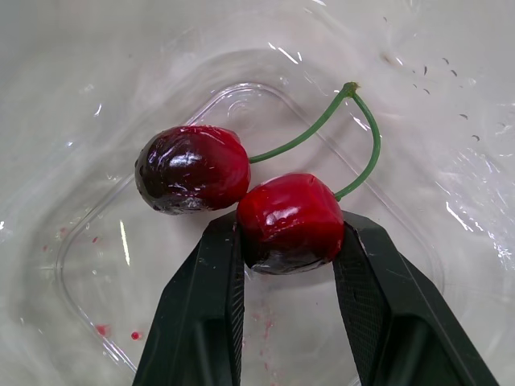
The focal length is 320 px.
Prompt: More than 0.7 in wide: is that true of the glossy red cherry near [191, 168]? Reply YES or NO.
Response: YES

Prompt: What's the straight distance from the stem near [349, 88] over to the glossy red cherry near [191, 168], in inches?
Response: 2.5

